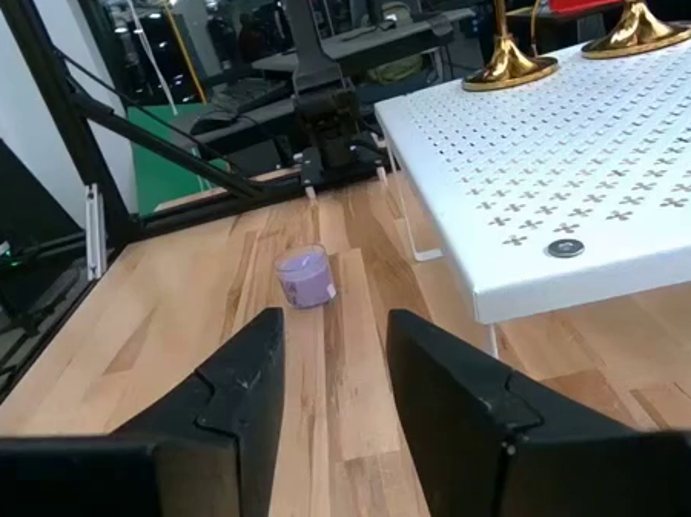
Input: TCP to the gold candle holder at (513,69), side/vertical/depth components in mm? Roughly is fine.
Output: About 140 millimetres right, 47 millimetres up and 272 millimetres forward.
